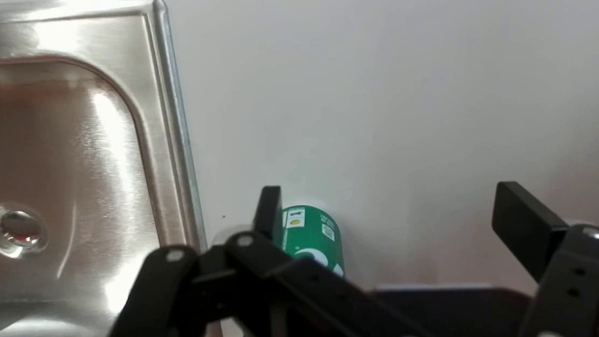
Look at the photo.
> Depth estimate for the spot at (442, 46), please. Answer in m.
0.245 meters.
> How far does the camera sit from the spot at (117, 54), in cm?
25.5 centimeters.
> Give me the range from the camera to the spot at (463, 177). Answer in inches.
10.8 inches.
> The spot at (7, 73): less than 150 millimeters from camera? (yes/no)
No.
